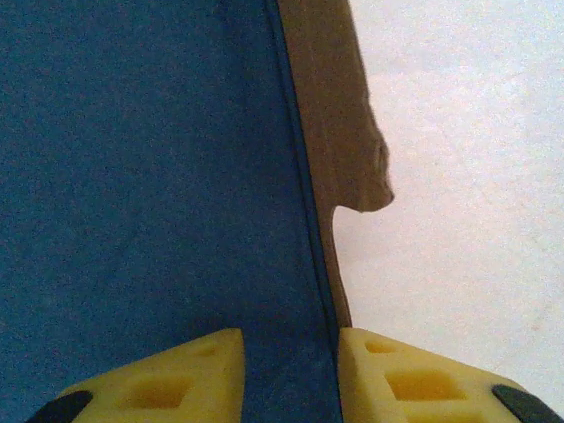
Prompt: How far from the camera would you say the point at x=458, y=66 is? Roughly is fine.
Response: Depth: 11 centimetres.

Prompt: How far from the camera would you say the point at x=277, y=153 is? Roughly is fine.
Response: Depth: 9 centimetres.

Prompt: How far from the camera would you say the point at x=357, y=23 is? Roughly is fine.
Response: Depth: 10 centimetres.

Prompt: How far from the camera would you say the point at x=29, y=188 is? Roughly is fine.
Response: Depth: 9 centimetres.

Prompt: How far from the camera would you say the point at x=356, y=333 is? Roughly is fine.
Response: Depth: 9 centimetres.

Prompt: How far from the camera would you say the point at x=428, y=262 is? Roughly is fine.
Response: Depth: 12 centimetres.

